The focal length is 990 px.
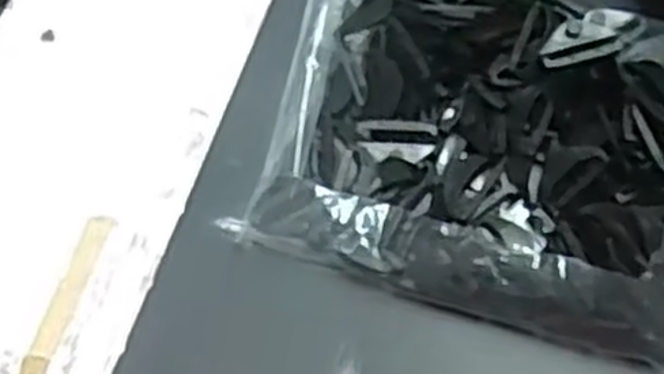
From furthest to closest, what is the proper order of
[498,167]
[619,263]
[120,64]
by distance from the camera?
1. [120,64]
2. [498,167]
3. [619,263]

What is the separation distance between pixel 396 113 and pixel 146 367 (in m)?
0.13

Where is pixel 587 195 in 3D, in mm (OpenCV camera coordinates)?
(95, 3, 360)

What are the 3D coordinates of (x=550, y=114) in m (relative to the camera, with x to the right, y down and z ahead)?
(0.082, -0.027, 0.368)

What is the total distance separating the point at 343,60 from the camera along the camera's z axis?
383 millimetres

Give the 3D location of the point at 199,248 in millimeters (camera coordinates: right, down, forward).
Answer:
(-49, 23, 382)

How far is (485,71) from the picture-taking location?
0.37 metres

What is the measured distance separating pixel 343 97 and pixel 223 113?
2.03 inches

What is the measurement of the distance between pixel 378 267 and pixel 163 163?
0.10 meters

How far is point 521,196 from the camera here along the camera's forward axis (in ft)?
1.21

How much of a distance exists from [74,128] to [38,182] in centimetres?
2.5

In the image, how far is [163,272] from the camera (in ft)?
1.25

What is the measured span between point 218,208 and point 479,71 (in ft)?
0.37

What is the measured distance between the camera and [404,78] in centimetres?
37.3

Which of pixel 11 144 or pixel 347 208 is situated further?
pixel 11 144

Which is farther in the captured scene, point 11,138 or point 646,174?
point 11,138

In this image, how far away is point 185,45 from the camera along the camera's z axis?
0.41 m

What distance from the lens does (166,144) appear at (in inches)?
15.63

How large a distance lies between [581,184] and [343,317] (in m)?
0.10

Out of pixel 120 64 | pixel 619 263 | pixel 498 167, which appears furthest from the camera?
pixel 120 64

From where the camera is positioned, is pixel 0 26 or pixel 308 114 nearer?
pixel 308 114

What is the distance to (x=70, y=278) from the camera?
0.38 metres

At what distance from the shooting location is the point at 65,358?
37.3cm
